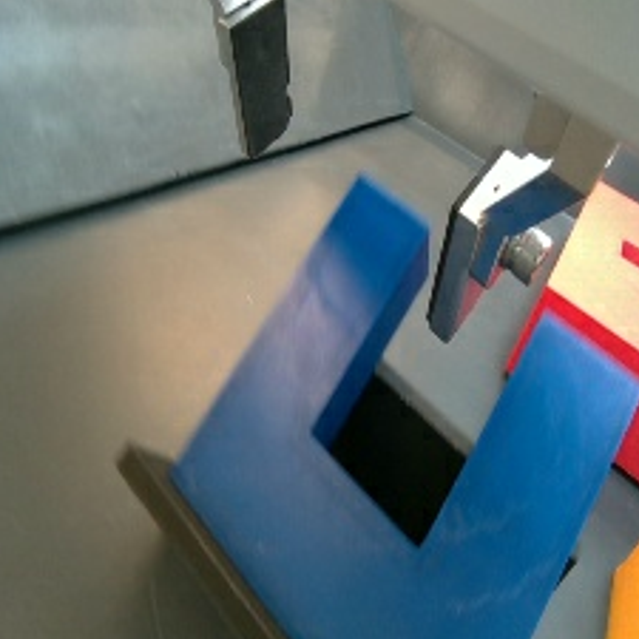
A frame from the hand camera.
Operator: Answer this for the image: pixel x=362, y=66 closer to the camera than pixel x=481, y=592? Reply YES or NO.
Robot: NO
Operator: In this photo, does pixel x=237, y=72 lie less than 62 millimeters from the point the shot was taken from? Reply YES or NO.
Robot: NO
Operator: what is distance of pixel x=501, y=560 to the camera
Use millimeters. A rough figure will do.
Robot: 115 millimeters
